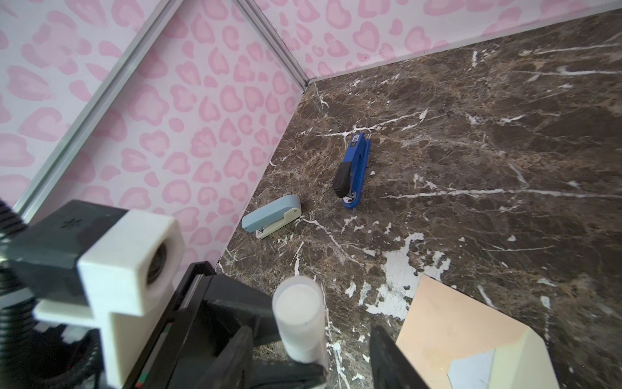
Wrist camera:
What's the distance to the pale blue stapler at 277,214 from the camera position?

0.500 m

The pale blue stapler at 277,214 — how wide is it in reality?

0.066 m

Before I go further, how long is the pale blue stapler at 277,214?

0.150 m

